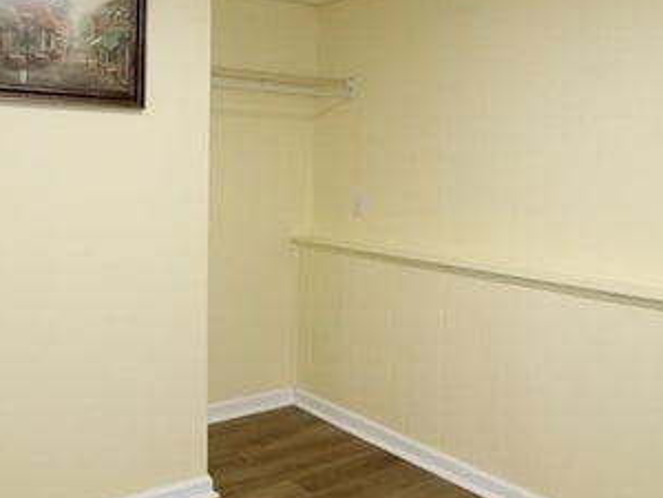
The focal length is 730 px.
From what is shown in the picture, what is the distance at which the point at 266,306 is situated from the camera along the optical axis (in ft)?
13.9

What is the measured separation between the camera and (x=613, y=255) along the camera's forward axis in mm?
2841

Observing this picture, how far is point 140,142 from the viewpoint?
2.81 m

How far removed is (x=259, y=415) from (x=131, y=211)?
1772mm

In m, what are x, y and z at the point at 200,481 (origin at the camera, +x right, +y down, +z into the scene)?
(-0.55, 0.96, 3.13)

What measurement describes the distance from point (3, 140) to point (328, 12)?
2216 millimetres

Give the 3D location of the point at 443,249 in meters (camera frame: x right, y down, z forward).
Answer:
(0.53, -0.01, 3.54)

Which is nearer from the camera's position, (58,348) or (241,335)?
(58,348)

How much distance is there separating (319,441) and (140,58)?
2.11 m

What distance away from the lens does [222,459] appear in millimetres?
3569

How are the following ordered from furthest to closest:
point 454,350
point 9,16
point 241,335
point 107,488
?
point 241,335 → point 454,350 → point 107,488 → point 9,16

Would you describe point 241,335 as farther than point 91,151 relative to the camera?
Yes

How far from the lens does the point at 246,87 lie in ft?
12.9

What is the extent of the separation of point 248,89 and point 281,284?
3.74 ft

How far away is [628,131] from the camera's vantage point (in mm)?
2750

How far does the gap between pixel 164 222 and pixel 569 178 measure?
1.64 meters

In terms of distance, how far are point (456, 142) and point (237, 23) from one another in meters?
1.40

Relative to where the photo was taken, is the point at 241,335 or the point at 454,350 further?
the point at 241,335

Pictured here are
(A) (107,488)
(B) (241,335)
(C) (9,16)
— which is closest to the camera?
(C) (9,16)

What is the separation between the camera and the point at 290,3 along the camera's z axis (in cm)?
409

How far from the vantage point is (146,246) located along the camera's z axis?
289 centimetres

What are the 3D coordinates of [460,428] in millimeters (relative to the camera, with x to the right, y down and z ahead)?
(577, 796, 3381)

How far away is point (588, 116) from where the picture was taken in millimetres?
2875
